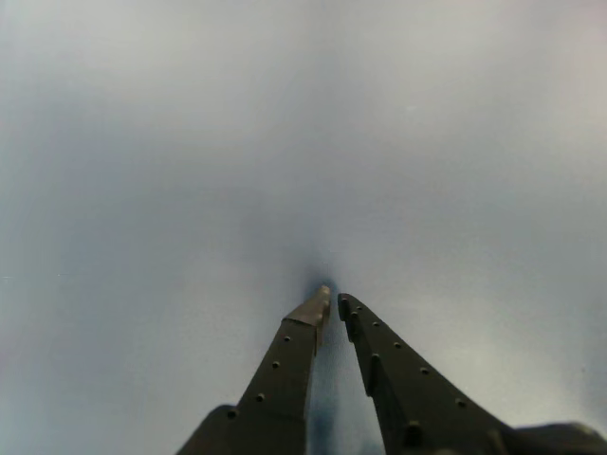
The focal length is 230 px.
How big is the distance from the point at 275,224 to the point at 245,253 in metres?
0.022

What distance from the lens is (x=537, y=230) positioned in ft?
0.379

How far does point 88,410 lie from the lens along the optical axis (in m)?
0.127

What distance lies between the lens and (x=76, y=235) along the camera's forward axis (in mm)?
122

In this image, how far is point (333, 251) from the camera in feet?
0.386

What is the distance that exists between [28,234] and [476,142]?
235mm

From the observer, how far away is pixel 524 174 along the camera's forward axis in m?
0.115

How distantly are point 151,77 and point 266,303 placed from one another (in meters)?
0.129

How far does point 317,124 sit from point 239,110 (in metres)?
0.039

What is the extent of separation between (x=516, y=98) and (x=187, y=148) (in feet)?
0.541

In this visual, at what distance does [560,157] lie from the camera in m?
0.114

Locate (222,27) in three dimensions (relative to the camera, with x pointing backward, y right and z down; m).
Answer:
(-0.115, -0.037, -0.099)

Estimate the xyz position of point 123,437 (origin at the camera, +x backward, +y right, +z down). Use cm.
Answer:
(-12.8, -9.6, 11.7)

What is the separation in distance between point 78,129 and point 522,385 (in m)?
0.267

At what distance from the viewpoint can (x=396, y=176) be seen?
0.379ft

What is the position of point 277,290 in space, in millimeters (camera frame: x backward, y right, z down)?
(-121, -10, 33)

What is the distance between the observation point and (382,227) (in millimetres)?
117

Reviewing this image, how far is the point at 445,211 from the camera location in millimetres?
117
